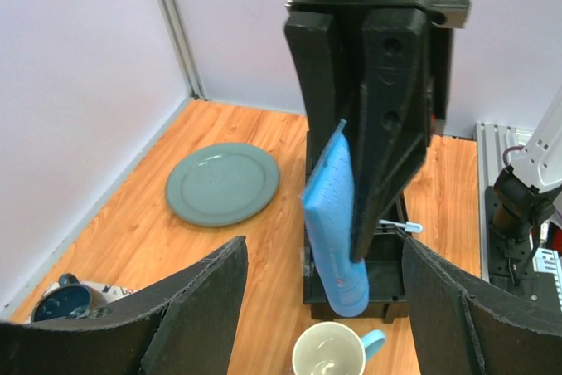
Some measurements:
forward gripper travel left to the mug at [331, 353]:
5.9 centimetres.
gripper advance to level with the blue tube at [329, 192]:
1.6 centimetres.
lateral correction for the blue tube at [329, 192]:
Right: 0.2 centimetres.
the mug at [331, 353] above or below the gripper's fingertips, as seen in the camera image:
Below.
